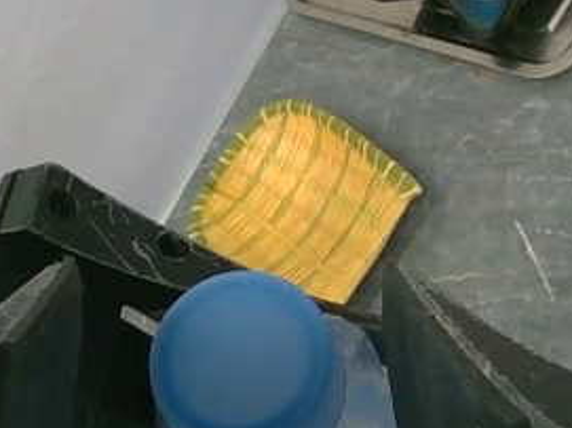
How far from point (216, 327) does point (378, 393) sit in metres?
0.061

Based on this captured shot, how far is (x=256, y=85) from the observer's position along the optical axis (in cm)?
83.8

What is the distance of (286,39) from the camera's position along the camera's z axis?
840mm

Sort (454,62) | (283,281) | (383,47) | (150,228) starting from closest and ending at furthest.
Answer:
(283,281), (150,228), (454,62), (383,47)

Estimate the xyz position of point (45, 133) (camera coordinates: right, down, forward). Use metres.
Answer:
(-0.236, -0.079, 0.796)

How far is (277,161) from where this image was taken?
2.479ft

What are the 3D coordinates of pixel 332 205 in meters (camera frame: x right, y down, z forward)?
(0.038, -0.008, 0.696)

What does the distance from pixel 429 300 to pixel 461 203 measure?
52.7 centimetres

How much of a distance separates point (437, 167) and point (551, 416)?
592 mm

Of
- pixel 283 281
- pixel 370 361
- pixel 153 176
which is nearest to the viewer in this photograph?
pixel 283 281

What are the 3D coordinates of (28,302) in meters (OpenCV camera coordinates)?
(-0.038, 0.013, 0.121)

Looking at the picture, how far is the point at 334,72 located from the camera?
30.66 inches

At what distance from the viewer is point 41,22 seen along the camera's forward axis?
0.757 metres

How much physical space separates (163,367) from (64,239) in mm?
84

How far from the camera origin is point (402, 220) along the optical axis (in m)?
0.664

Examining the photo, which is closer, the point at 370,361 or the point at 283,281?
the point at 283,281

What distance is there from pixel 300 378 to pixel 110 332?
0.096m

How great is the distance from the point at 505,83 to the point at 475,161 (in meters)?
0.070

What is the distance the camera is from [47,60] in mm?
774

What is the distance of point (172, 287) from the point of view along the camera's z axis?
221mm

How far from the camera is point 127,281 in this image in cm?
22.0

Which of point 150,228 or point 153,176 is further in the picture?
point 153,176

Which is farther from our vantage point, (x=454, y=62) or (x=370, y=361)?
(x=454, y=62)
